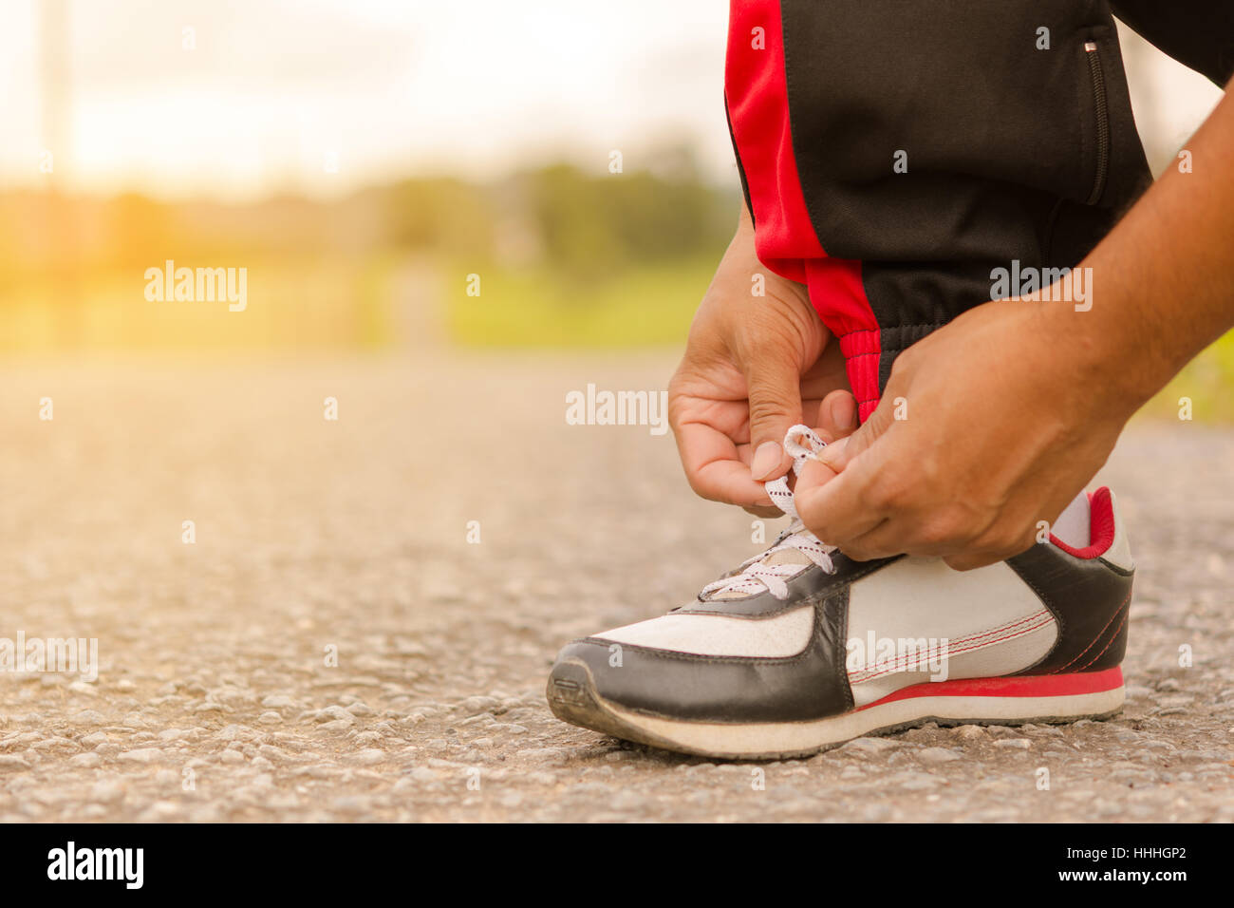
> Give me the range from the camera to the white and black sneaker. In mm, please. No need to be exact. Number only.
815
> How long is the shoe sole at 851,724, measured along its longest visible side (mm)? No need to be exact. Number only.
278
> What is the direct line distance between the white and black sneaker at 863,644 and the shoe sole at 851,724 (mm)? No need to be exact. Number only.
39
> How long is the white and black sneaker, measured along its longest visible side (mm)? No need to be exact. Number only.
285
